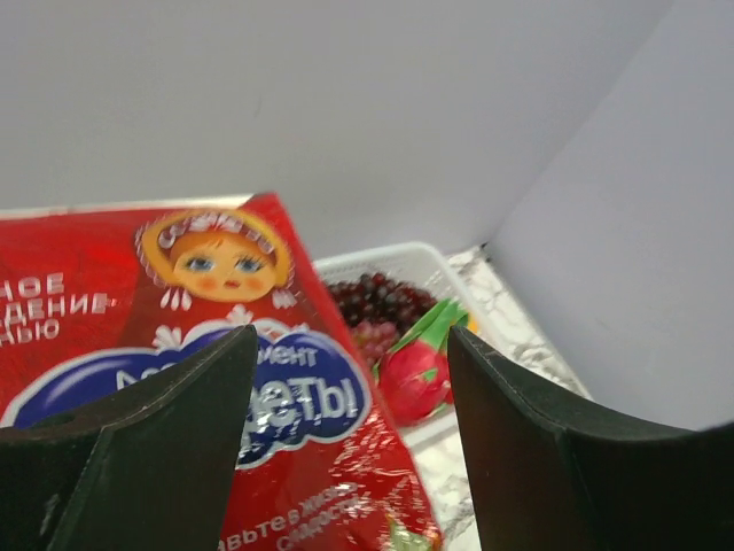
[INFO] camera range to pixel (547, 449): 6.8 cm.
[INFO] pixel (411, 204) depth (from camera): 66.0 cm.
[INFO] depth at pixel (80, 307): 17.8 cm.
